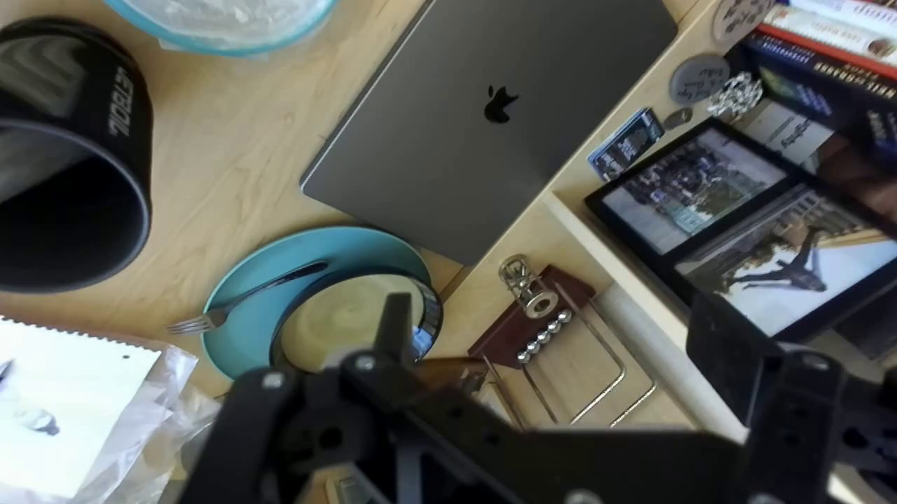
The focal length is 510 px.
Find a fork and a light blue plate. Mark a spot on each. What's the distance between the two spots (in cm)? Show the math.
Fork: pixel (210, 320), depth ≈ 52.5 cm
Light blue plate: pixel (356, 247), depth ≈ 56.3 cm
Offset across the image ≈ 16.1 cm
Depth offset = 56.3 − 52.5 = 3.8 cm
Straight-line distance = √(offset across the image² + depth offset²) = √(16.1² + 3.8²) = 16.5 cm
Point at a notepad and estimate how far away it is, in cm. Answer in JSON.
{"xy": [76, 375], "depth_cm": 49.3}
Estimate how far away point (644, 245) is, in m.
0.56
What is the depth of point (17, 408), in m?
0.49
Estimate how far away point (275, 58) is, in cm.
41.0
